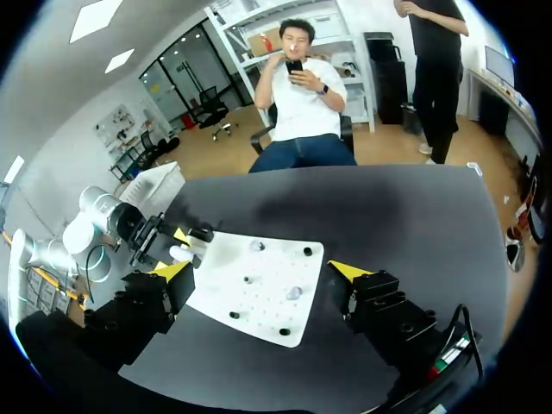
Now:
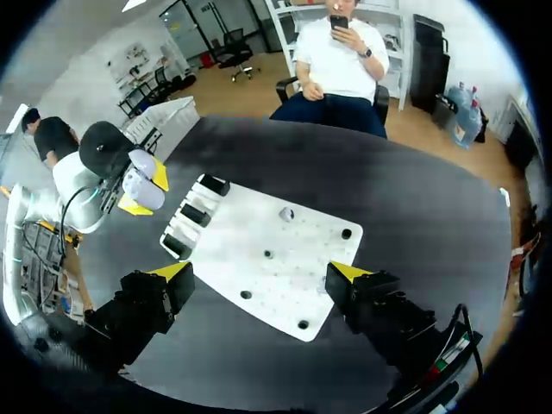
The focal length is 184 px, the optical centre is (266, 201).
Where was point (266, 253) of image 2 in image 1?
[245, 279]
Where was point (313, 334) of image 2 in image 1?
[297, 340]
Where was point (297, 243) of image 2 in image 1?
[270, 267]
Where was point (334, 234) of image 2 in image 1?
[298, 254]
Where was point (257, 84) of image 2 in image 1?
[237, 140]
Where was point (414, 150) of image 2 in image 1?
[366, 167]
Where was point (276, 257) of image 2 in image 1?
[254, 281]
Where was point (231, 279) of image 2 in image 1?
[220, 304]
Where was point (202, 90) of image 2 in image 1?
[186, 152]
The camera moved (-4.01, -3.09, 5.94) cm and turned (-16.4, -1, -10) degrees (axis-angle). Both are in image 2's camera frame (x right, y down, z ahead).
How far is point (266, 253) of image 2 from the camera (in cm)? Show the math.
In image 1: (245, 279)
Lens distortion: too large to triangulate
Estimated depth ≈ 22.5 cm
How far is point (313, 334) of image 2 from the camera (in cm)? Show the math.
In image 1: (297, 340)
Lens distortion: too large to triangulate
Estimated depth ≈ 16.5 cm
